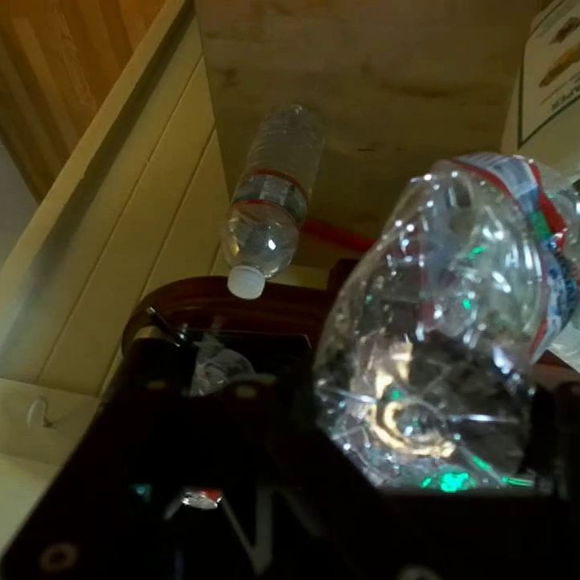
Could you tell me whether the bottle @ 275,184 would fit into a gap 1 inch wide? Yes or no?

No

Say the depth of the bottle @ 275,184.

18.8 inches

What distance separates the bottle @ 275,184 from the lid @ 247,280?

3.4 inches

